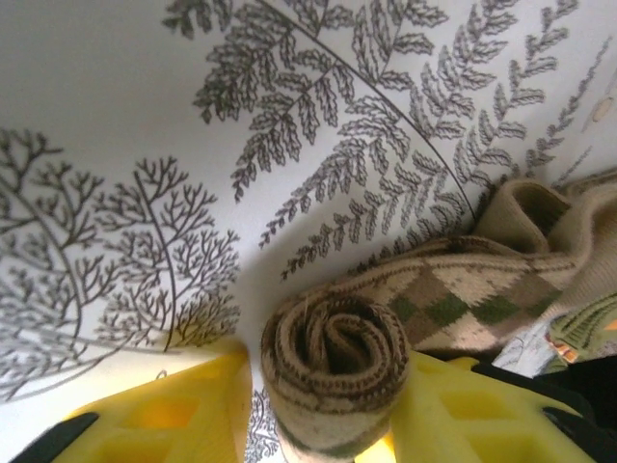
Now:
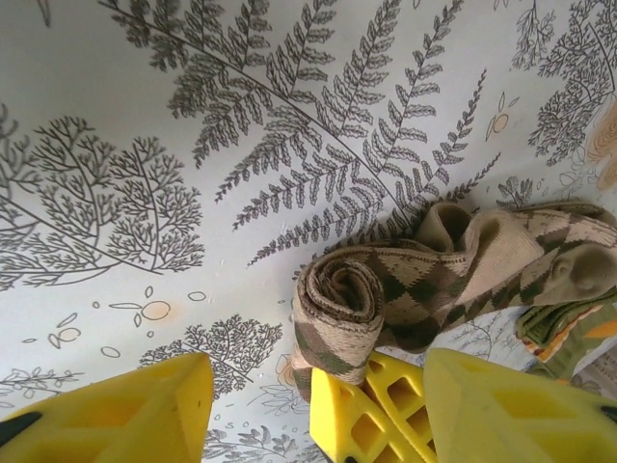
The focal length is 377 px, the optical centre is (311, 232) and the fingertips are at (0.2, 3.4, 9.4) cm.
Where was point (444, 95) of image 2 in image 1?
[559, 75]
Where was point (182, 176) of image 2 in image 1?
[213, 215]
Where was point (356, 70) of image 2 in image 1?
[470, 38]
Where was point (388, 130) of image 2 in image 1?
[487, 126]
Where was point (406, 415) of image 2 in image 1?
out of view
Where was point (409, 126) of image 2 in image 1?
[511, 120]
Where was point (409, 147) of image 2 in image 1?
[504, 148]
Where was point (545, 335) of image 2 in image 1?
[585, 339]
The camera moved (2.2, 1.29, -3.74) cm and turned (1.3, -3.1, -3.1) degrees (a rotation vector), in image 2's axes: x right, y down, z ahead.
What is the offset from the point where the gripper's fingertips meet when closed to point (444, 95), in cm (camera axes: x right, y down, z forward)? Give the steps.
Same point in image 1: (559, 75)
Lens distortion: small
Without the rotation = (559, 75) rotated by (-1.3, 3.1, 3.1) degrees = (595, 94)
Parallax in x = 595 - 444 = 151 px
Pixels from centre = 595 - 311 = 284 px
Depth = (focal length × move right - pixels from centre × move ahead) / parallax = (377 × 2.2 - 284 × (-3.74)) / 151 = (829.4 - (-1062.16)) / 151 = 1891.56 / 151 = 12.5 cm
Right of the camera = (x - centre x) × depth / focal length = (444 - 311) × 12.5 / 377 = 4.4 cm
Down from the camera = (y - centre y) × depth / focal length = (95 - 232) × 12.5 / 377 = -4.5 cm
Offset = (right, down, depth) - fingertips = (4.4, -4.5, 12.5) - (0.2, 3.4, 9.4) = (4.2, -7.9, 3.1) cm
Between the fingers? no
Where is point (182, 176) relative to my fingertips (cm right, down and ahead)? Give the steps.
Same point in image 1: (213, 215)
Lens distortion: small
Without the rotation = (213, 215) rotated by (-1.3, 3.1, 3.1) degrees = (235, 219)
Parallax in x = 235 - 182 = 53 px
Pixels from centre = 235 - 311 = -76 px
Depth = (focal length × move right - pixels from centre × move ahead) / parallax = (377 × 2.2 - (-76) × (-3.74)) / 53 = (829.4 - 284.24) / 53 = 545.16 / 53 = 10.3 cm
Right of the camera = (x - centre x) × depth / focal length = (182 - 311) × 10.3 / 377 = -3.5 cm
Down from the camera = (y - centre y) × depth / focal length = (176 - 232) × 10.3 / 377 = -1.5 cm
Offset = (right, down, depth) - fingertips = (-3.5, -1.5, 10.3) - (0.2, 3.4, 9.4) = (-3.7, -4.9, 0.9) cm
Between the fingers? no
